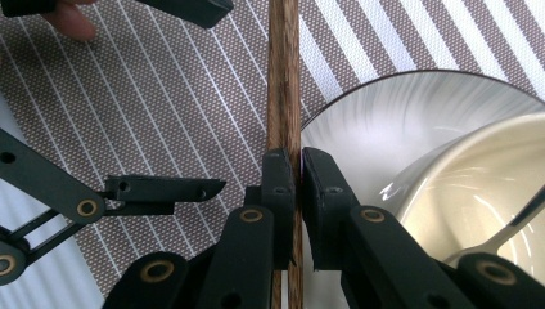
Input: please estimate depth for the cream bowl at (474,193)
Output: 13.3 centimeters
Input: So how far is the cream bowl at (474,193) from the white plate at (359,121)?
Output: 6.5 centimeters
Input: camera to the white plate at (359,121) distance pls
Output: 13.8 centimeters
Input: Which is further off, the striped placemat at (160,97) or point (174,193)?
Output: the striped placemat at (160,97)
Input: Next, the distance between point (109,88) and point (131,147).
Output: 3.5 centimeters
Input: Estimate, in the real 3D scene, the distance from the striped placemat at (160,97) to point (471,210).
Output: 17.0 centimeters
